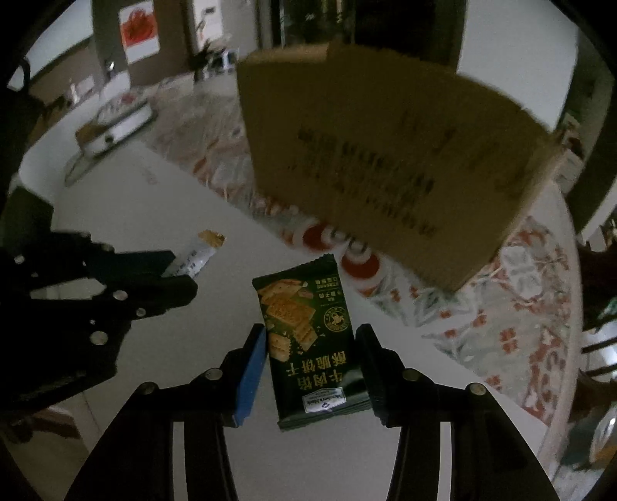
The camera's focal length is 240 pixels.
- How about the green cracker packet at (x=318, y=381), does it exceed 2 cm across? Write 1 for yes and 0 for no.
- 1
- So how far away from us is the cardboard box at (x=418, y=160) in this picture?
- 11.6 cm
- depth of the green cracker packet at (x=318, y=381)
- 9.7 cm
